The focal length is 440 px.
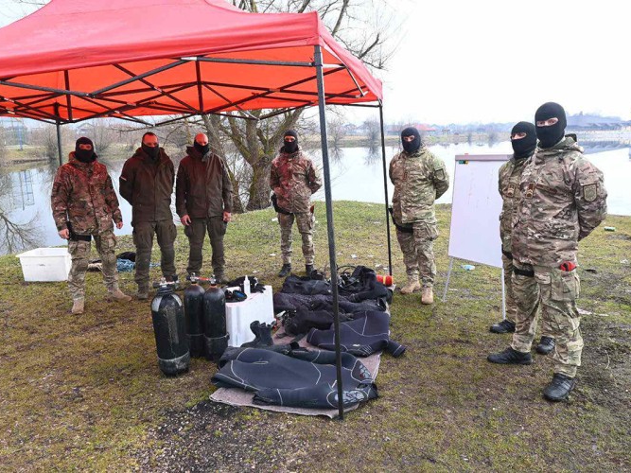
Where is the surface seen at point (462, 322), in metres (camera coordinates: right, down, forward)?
(1.39, 0.81, 4.15)

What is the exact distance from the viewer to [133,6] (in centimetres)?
332

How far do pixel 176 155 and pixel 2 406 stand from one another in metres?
14.9

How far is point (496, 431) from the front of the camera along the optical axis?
2.54m

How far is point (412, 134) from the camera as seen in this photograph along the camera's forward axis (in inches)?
180

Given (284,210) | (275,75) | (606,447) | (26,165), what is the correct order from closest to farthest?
1. (606,447)
2. (275,75)
3. (284,210)
4. (26,165)

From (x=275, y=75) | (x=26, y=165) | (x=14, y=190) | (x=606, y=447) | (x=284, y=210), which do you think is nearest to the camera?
(x=606, y=447)

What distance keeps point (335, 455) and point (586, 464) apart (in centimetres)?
129

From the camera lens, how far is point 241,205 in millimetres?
13512

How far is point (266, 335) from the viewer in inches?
140

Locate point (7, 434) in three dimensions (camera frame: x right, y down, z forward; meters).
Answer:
(-1.83, 1.17, 2.61)

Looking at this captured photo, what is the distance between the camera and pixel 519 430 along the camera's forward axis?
2544 millimetres

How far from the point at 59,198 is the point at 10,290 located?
1909 millimetres

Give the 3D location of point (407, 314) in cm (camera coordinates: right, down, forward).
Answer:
(91, 78, 437)

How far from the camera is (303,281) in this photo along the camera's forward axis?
16.1ft

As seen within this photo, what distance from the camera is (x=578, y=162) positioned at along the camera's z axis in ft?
8.92

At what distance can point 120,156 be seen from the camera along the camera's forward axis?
31.8 m

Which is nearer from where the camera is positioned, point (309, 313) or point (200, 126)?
point (309, 313)

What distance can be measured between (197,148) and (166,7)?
200 centimetres

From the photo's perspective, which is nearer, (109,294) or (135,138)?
(109,294)

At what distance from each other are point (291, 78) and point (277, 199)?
5.13 ft

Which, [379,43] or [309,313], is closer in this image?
[309,313]

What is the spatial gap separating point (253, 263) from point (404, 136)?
2.97 m
